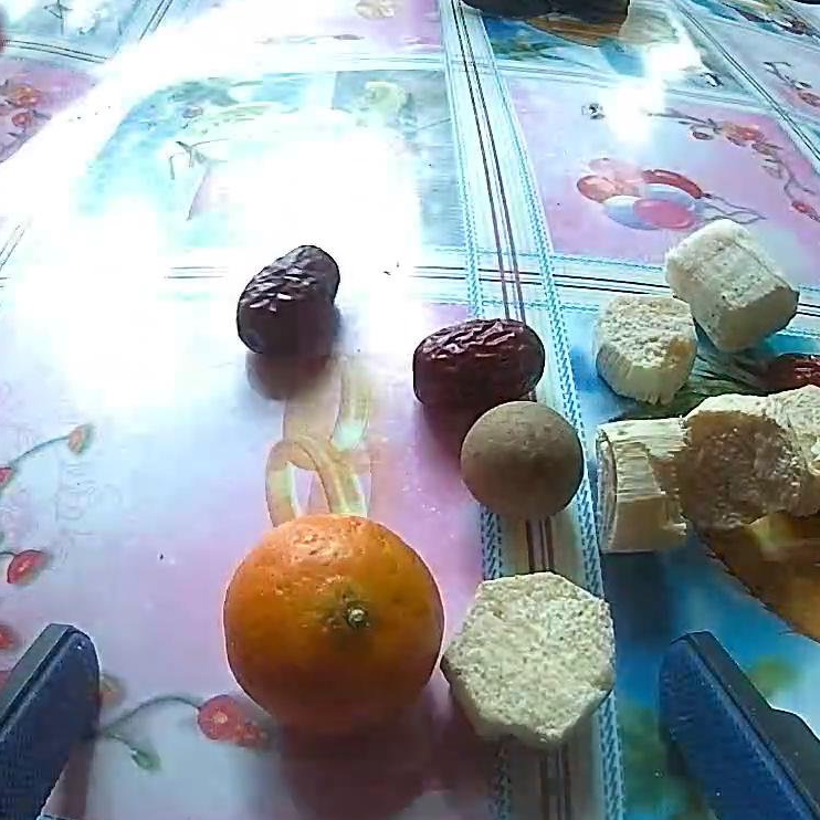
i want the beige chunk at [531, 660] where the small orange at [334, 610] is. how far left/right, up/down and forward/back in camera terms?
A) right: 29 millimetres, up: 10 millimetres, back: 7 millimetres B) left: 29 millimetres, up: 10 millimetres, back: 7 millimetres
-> B
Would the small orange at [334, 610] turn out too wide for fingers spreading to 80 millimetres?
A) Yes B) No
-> B
